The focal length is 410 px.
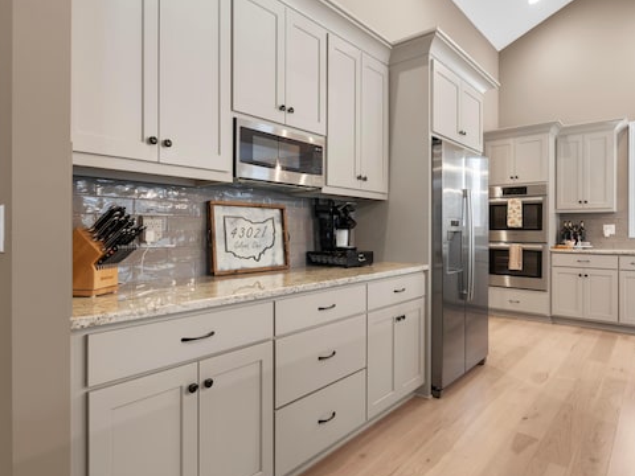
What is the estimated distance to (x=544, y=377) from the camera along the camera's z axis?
3.21 meters

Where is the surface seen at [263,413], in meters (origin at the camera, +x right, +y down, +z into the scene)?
(-0.22, 0.73, 1.76)

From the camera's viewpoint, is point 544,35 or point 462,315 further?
point 544,35

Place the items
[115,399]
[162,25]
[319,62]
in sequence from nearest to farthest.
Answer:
[115,399] → [162,25] → [319,62]

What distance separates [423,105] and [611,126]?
3366mm

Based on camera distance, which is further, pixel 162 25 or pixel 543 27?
pixel 543 27

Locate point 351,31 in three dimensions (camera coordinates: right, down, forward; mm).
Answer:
(227, -1363, 2656)

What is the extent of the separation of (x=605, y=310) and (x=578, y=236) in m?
1.01

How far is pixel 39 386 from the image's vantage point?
1.17 m

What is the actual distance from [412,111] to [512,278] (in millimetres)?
3165

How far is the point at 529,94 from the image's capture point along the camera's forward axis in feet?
18.8

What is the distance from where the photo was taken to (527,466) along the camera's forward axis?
2055 millimetres

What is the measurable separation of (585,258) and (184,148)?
184 inches

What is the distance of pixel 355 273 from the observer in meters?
2.40

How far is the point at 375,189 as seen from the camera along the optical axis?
2.91 m

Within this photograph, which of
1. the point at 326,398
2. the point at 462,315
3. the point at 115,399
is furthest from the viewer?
the point at 462,315

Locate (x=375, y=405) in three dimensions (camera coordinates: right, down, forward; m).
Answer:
(0.34, 0.98, 2.42)

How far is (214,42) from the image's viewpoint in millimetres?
1929

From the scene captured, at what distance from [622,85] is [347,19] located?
4430 millimetres

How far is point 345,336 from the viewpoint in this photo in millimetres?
2192

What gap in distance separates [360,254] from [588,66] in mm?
4806

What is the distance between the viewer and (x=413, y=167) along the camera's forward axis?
114 inches

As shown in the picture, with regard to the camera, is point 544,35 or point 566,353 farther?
point 544,35
